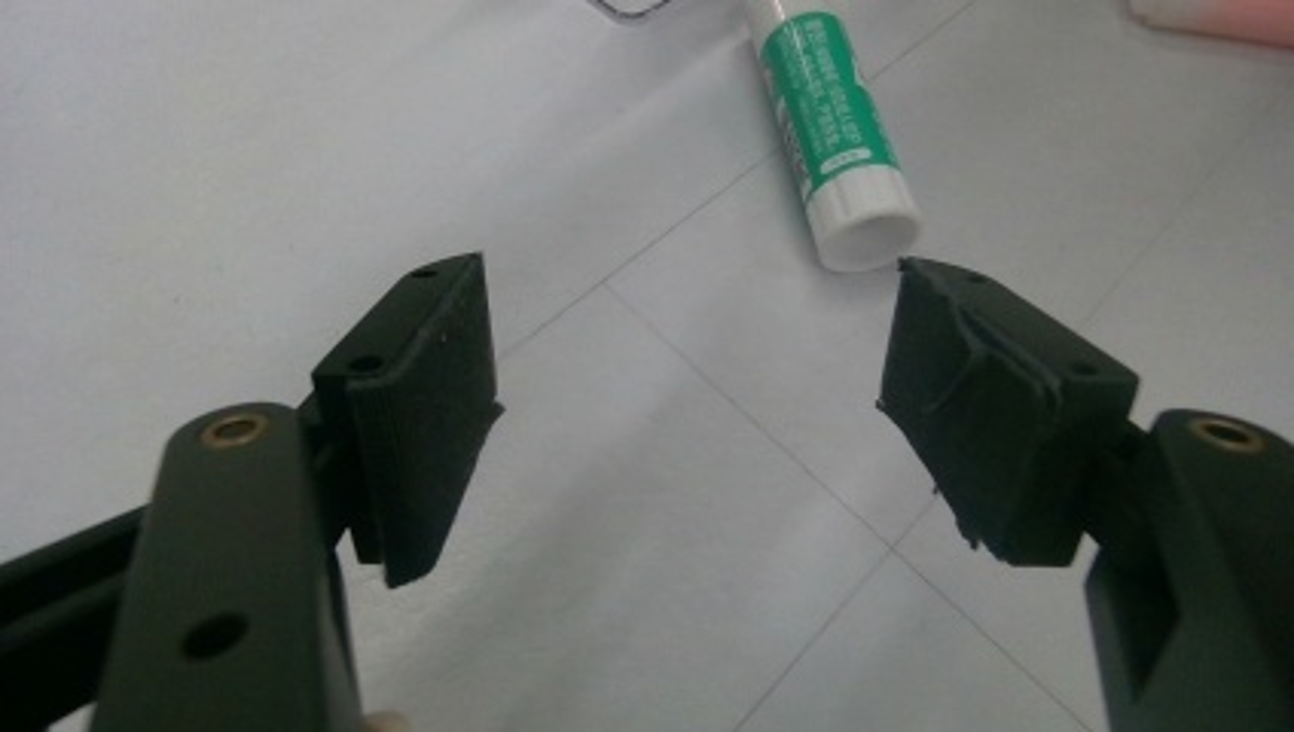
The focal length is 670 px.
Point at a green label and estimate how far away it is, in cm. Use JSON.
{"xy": [834, 132], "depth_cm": 16.4}
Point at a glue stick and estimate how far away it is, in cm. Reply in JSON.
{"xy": [865, 224], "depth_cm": 15.5}
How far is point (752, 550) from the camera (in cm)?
14.0
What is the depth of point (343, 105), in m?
0.197
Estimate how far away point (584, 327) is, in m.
0.164
